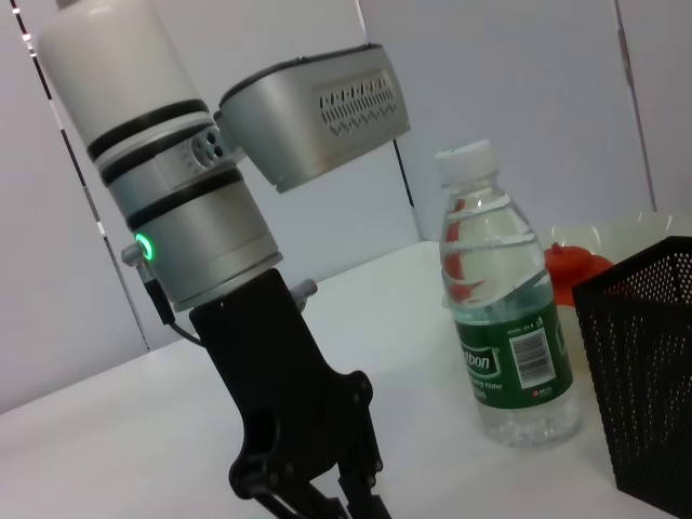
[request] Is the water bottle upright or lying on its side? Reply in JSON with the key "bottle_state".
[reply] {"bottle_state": "upright"}
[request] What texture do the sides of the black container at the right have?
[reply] The sides of the black container are a mesh full of small holes.
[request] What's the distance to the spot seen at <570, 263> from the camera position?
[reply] about 483 mm
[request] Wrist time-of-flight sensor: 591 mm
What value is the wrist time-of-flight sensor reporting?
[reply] The wrist time-of-flight sensor is reporting 591 mm.
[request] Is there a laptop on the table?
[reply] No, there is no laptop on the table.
